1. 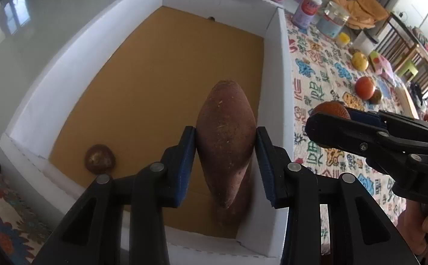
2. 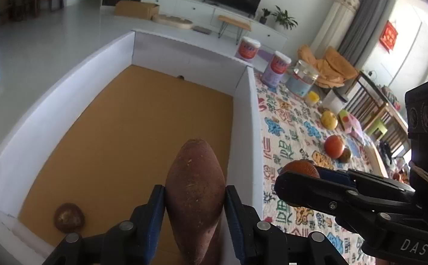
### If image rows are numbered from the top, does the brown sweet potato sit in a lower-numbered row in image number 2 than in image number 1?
No.

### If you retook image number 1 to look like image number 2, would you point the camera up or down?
Up.

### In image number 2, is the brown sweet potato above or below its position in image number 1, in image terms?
Below.

